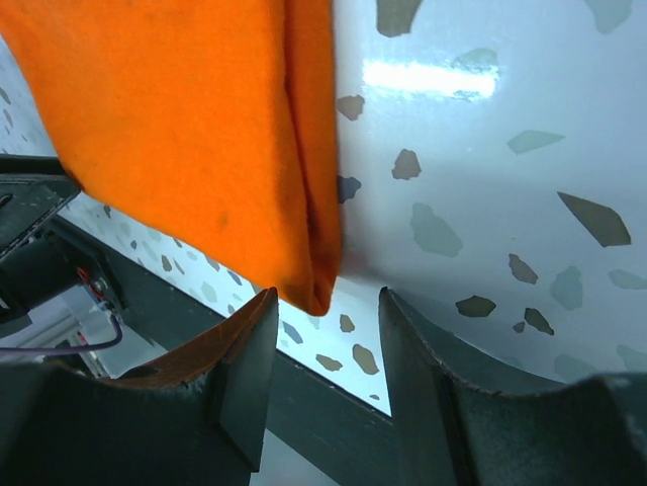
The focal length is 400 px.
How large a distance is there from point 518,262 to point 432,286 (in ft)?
0.11

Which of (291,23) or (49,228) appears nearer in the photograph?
(291,23)

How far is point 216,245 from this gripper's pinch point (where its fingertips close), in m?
0.06

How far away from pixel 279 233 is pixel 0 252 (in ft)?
0.69

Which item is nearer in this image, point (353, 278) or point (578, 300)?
point (578, 300)

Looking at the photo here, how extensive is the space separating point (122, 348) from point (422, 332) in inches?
22.46

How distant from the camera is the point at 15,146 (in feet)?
1.30

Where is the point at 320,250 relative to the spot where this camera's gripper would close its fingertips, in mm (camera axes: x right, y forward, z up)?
(-3, 1, 17)

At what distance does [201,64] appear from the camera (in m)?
0.14

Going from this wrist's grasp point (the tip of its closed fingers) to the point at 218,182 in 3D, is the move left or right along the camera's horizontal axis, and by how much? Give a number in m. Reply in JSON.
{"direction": "left", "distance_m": 0.045}

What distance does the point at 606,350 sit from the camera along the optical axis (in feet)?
0.35

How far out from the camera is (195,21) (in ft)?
0.42

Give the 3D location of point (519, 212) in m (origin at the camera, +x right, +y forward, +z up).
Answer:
(0.049, 0.103, 0.010)

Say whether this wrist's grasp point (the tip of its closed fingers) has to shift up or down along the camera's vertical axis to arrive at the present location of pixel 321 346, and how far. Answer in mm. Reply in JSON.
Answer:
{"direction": "down", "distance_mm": 33}

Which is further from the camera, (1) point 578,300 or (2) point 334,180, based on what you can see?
(2) point 334,180

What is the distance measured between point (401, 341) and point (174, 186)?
13.5 cm

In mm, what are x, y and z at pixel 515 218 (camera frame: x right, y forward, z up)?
(49, 105, 8)

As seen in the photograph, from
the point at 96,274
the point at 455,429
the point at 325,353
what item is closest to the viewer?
the point at 455,429

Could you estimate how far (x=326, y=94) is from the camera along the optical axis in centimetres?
11.8

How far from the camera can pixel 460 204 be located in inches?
4.45

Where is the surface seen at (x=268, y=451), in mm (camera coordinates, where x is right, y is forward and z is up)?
(-58, 365, -186)

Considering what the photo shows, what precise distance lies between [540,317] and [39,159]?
0.31 metres

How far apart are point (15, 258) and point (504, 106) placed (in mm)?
466

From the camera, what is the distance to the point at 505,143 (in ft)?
0.32

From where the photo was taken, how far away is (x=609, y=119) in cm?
8.1

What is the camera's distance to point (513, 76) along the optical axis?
8.8 cm

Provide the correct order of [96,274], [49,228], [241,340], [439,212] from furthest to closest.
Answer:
[49,228], [96,274], [439,212], [241,340]
